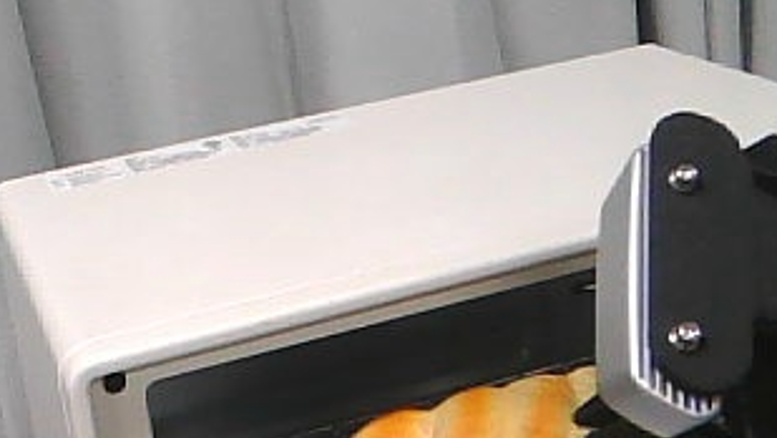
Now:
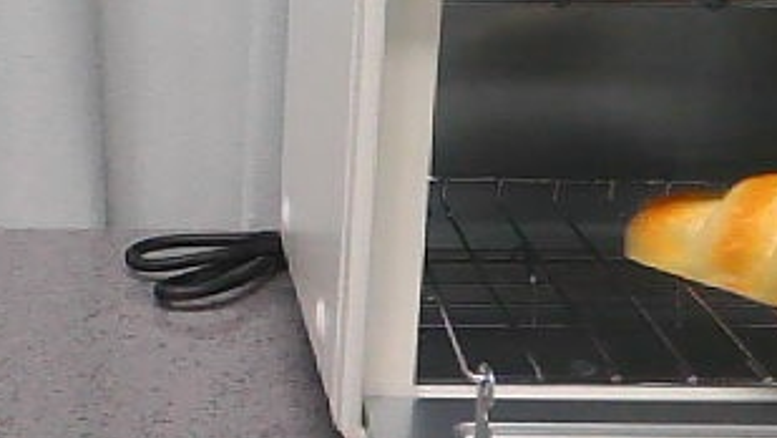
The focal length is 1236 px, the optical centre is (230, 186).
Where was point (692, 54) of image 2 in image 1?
hidden
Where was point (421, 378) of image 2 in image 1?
out of view
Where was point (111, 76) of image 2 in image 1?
out of view
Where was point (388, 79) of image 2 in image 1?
out of view
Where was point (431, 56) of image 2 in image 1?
out of view
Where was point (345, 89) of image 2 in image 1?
out of view
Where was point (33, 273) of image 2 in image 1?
out of view
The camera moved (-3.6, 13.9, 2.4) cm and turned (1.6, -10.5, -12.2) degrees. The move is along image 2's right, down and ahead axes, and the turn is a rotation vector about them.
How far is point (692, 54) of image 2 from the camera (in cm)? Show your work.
In image 1: hidden, so can't triangulate
Depth ≈ 57.1 cm
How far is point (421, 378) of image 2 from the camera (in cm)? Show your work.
In image 1: out of view, so can't triangulate
Depth ≈ 43.1 cm
